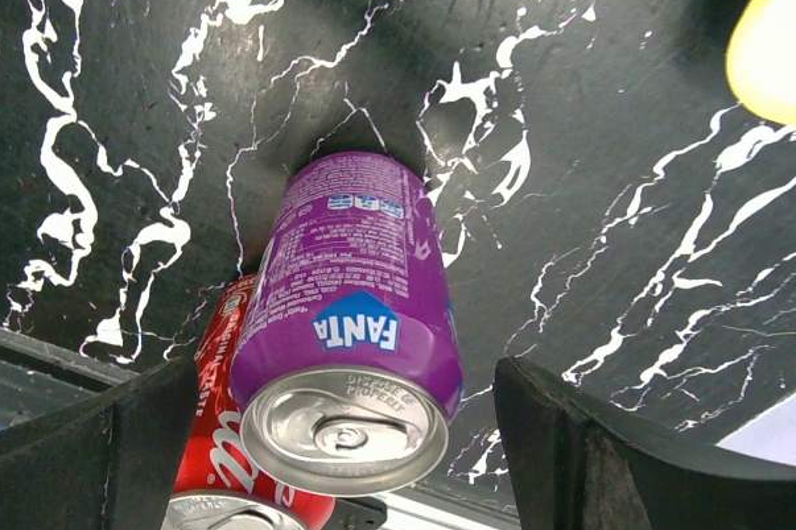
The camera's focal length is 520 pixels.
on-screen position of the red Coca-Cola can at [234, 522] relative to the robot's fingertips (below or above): below
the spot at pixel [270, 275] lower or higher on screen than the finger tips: higher
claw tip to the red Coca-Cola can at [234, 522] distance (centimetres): 6.5
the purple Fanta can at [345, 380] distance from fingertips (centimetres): 2.6
